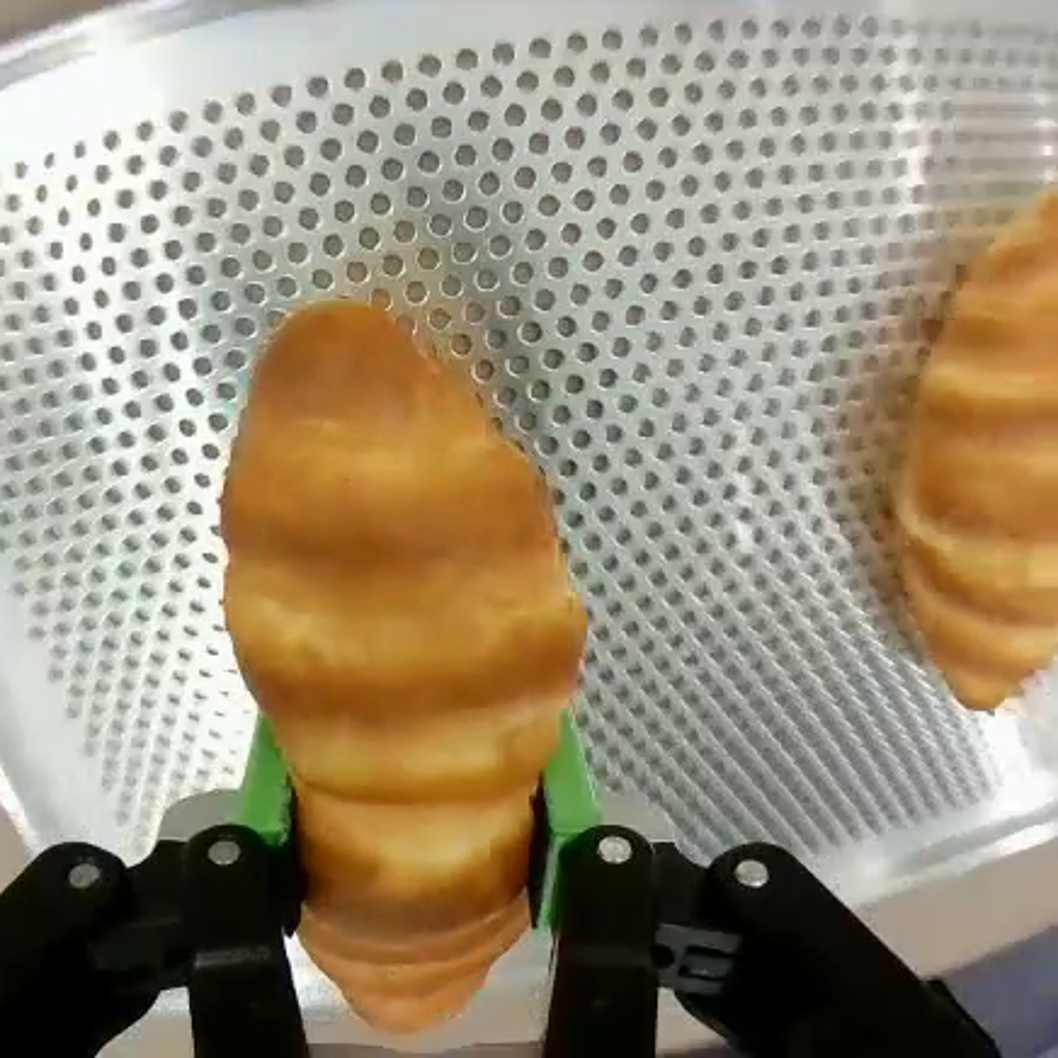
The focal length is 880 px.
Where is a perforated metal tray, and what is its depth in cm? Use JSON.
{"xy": [673, 166], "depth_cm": 18.3}
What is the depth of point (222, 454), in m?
0.209
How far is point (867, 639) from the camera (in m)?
0.234
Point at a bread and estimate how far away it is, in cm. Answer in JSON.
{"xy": [404, 615], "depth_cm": 10.5}
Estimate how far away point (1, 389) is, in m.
0.203
